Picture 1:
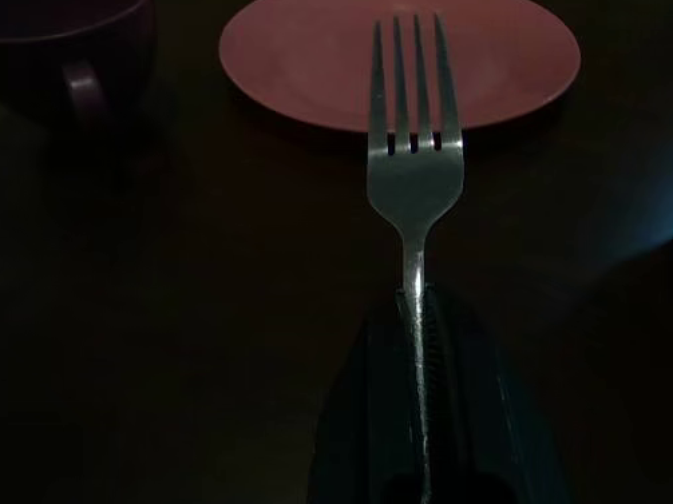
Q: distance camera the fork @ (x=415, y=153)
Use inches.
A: Around 4.9 in
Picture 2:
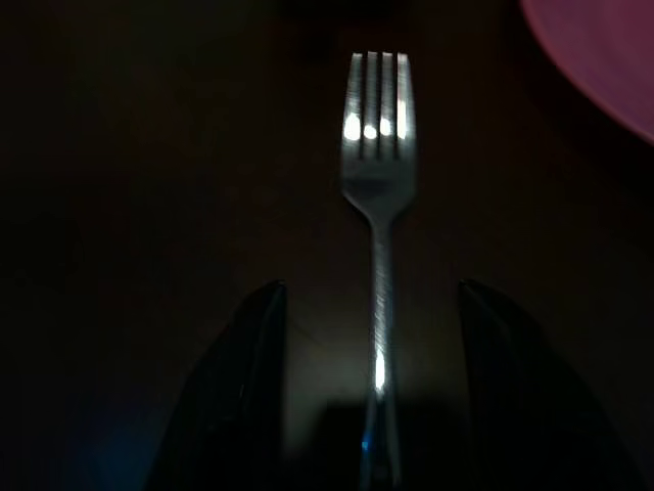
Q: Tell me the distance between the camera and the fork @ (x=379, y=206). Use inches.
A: Around 4.8 in
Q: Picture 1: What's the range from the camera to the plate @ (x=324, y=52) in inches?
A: Around 13.4 in
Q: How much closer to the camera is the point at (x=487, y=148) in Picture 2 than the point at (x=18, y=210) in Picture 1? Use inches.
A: 4.3 in
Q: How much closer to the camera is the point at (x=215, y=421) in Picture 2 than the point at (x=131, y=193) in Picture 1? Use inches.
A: 7.4 in
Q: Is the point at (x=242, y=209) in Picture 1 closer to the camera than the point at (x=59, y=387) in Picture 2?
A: No
